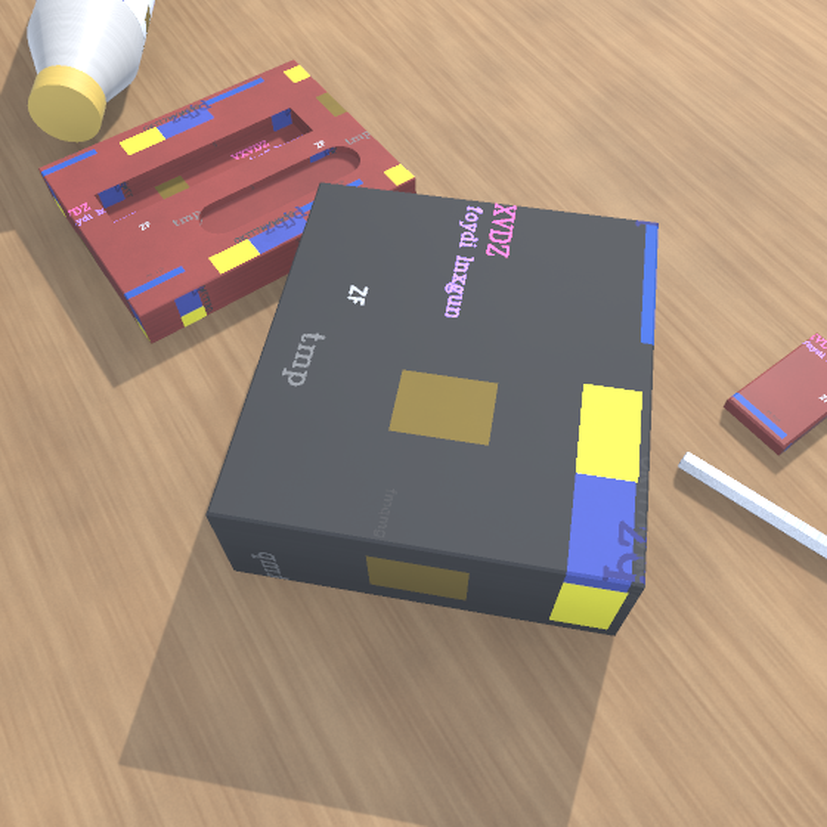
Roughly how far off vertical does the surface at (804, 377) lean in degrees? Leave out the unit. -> 90
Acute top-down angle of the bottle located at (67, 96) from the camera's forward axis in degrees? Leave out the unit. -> 0
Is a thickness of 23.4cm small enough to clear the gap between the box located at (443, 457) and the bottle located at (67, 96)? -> No
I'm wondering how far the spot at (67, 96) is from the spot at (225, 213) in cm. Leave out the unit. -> 8.8
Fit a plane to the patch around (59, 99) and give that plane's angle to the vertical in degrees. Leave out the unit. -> 0
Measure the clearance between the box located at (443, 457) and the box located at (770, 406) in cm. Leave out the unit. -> 3.5
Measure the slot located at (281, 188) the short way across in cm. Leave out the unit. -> 1.9
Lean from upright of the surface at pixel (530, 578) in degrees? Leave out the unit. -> 0
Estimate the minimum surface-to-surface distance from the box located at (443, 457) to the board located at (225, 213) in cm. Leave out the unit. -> 0.5
